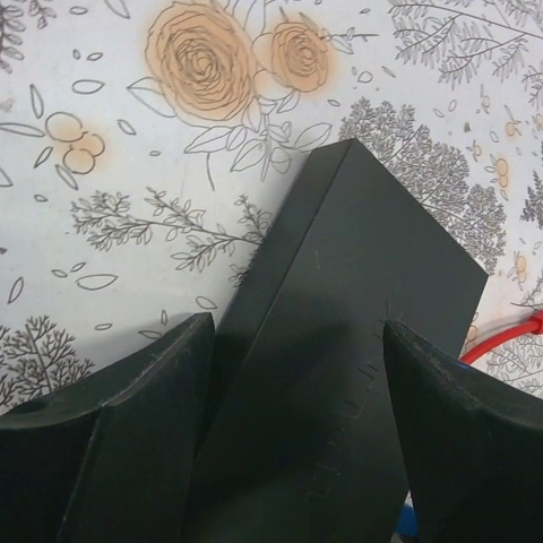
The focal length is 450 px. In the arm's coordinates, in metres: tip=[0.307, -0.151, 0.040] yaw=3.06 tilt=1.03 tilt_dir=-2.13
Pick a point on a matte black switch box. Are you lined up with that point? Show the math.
Matte black switch box: pixel (300, 464)
Where the gripper would land if it went straight down: (298, 329)
Gap right in the picture ~ -0.001 m
Gap up in the picture ~ -0.044 m
Picture right, in the arm's axes = (cos(yaw), sin(yaw)) = (cos(3.06), sin(3.06)) = (-0.997, 0.082)
Picture up, in the arm's axes = (-sin(yaw), cos(yaw)) = (-0.082, -0.997)
Move = gap right * picture right + gap up * picture up = -0.001 * (-0.997, 0.082) + (-0.044) * (-0.082, -0.997) = (0.005, 0.044) m
Target = tip + move = (0.307, -0.151) + (0.005, 0.044) = (0.312, -0.107) m
Length of the move = sqrt(0.005**2 + 0.044**2) = 0.044 m
Lined up (within 0.02 m)? 0.044 >= 0.02, so no
